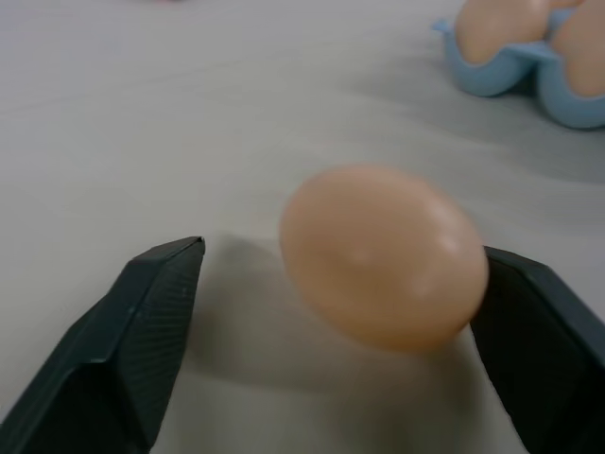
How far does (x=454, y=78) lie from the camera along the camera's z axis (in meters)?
0.19

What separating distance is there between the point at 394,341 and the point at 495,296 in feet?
0.08

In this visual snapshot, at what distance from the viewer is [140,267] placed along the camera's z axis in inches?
2.80

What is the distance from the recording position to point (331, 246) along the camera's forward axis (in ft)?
0.25

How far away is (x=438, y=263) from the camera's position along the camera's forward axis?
0.07 meters

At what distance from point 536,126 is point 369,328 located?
141mm

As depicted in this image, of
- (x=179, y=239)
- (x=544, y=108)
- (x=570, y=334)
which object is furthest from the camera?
(x=544, y=108)

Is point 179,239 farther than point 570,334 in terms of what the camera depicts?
Yes

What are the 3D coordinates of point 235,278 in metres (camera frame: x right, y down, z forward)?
(-0.018, 0.014, 0.100)

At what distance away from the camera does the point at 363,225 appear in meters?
0.07

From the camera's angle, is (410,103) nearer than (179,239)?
No

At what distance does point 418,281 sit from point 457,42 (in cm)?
15.6

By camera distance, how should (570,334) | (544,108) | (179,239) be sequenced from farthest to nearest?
(544,108) → (179,239) → (570,334)

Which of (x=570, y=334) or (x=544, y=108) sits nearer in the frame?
(x=570, y=334)

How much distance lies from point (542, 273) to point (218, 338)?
7.1cm

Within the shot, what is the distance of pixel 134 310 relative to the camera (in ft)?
0.20

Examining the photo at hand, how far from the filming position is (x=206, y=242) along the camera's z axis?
0.11 m

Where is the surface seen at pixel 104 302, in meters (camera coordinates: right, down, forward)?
(-0.034, 0.013, 0.063)

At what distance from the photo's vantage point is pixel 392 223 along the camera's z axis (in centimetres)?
7.4

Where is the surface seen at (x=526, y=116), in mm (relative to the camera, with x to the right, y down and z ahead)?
(101, -51, 166)

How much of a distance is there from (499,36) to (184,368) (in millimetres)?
180

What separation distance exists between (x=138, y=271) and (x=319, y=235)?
3.6cm

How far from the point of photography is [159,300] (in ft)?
0.23
